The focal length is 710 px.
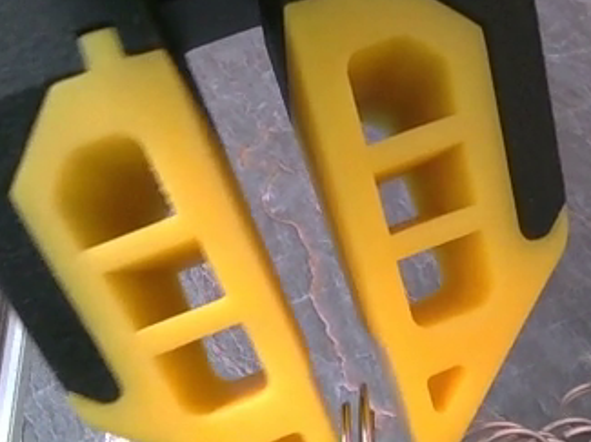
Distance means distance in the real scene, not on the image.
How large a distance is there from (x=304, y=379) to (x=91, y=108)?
0.038 m

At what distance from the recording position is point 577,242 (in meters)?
0.271

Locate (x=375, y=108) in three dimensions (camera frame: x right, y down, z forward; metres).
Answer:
(0.010, -0.014, 0.091)

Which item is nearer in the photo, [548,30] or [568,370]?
[568,370]

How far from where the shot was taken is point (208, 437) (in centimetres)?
8.6

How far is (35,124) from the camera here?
0.075 m

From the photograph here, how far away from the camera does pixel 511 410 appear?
0.760 feet

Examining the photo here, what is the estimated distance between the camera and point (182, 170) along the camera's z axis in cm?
7.8

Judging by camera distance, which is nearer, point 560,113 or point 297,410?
point 297,410

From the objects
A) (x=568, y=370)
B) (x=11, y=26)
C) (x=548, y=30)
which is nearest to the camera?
(x=11, y=26)

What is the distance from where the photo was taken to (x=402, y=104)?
90 mm

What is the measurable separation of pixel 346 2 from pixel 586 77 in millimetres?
291

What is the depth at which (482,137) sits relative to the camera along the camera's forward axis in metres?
0.081

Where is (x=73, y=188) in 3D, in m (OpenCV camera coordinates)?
(-0.023, -0.003, 0.079)

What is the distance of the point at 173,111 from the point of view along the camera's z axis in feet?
0.251

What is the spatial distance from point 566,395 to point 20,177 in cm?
20.6

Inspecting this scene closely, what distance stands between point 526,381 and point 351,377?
62 mm

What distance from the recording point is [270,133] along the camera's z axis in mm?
337

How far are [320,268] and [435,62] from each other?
0.679ft

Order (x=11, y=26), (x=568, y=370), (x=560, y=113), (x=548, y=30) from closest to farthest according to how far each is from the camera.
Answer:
(x=11, y=26) → (x=568, y=370) → (x=560, y=113) → (x=548, y=30)

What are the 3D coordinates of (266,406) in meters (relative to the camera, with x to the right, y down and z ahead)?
(-0.003, 0.023, 0.086)

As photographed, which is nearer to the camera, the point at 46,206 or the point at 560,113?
the point at 46,206

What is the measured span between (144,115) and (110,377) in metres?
0.030
